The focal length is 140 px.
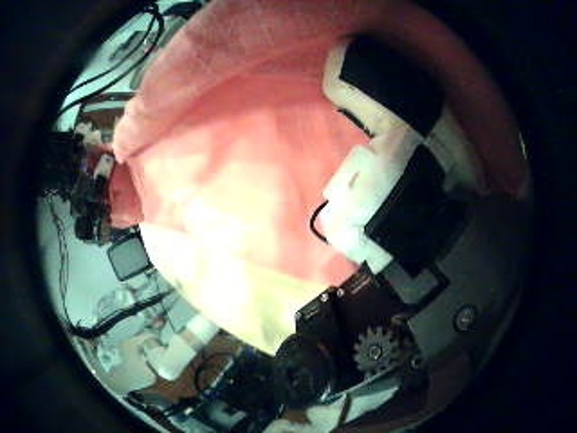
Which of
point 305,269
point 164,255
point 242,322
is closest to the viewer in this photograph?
point 305,269

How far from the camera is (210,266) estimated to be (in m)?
0.217

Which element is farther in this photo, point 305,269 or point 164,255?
point 164,255

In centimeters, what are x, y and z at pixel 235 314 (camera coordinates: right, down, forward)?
(-10.5, 21.9, 24.0)

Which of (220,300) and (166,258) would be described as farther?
(166,258)

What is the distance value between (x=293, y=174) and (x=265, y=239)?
2.95 inches

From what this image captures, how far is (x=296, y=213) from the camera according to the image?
126 mm

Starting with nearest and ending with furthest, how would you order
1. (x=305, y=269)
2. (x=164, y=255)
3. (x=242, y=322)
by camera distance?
(x=305, y=269)
(x=242, y=322)
(x=164, y=255)

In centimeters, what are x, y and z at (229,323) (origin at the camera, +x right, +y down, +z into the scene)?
(-13.8, 28.2, 27.1)

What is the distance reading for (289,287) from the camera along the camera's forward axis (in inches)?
6.21

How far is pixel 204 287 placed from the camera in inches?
10.14

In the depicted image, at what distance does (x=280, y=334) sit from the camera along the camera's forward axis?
203 millimetres

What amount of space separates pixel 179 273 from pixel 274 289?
322 millimetres

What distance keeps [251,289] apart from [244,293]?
0.97 inches

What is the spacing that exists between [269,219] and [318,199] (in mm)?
53

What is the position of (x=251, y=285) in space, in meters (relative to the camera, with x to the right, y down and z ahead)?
(-0.048, 0.108, 0.185)

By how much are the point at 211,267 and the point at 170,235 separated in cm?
15.4

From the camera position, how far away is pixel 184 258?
0.846 feet

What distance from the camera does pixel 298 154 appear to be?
0.360 feet

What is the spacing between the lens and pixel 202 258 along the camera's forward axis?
0.221m

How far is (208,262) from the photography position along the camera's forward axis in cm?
21.6

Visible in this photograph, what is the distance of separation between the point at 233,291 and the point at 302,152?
0.785 ft

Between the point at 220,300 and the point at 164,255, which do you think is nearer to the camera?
the point at 220,300
